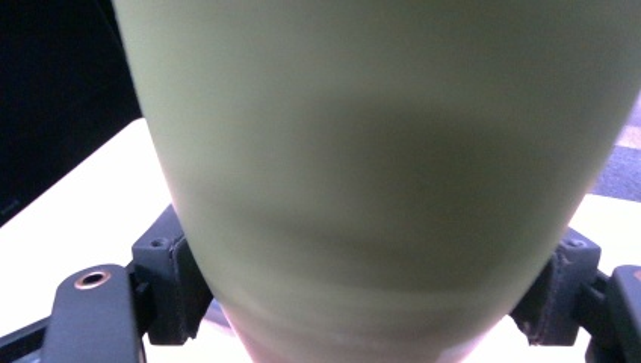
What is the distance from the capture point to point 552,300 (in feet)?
0.227

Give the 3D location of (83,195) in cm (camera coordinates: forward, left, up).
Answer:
(42.2, 30.5, -1.9)

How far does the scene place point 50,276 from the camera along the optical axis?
0.339 m

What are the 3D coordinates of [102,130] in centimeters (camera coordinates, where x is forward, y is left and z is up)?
(112.5, 75.1, 17.3)

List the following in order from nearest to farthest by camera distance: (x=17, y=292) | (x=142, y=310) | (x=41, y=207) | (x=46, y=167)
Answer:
(x=142, y=310) → (x=17, y=292) → (x=41, y=207) → (x=46, y=167)

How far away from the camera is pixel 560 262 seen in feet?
0.218

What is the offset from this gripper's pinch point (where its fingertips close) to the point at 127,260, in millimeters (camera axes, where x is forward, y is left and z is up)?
(232, 212, -78)

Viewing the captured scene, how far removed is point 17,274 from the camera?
34.6 centimetres

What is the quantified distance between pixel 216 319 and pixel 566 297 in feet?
0.940

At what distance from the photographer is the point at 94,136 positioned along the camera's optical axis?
1095mm

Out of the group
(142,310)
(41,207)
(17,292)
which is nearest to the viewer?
(142,310)

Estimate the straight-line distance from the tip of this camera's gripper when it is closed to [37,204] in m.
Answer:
0.480

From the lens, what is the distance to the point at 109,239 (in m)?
0.367

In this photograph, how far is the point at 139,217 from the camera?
1.273 feet

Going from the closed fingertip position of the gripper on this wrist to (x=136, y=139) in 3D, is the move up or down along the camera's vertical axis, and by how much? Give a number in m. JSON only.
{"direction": "up", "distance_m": 0.070}

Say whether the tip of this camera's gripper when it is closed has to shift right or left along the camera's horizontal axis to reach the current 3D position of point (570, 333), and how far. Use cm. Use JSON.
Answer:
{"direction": "right", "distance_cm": 4.7}

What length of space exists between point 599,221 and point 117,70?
140.2cm

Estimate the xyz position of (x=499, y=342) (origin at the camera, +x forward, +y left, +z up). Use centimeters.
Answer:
(26.5, -14.6, -13.1)

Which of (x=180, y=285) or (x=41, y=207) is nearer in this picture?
(x=180, y=285)

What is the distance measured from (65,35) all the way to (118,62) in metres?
0.206

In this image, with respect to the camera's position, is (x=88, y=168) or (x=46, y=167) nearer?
(x=88, y=168)

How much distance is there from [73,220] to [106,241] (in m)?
0.066

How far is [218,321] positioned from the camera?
295 millimetres

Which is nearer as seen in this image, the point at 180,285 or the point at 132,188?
the point at 180,285

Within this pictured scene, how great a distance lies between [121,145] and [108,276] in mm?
504

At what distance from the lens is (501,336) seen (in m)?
0.269
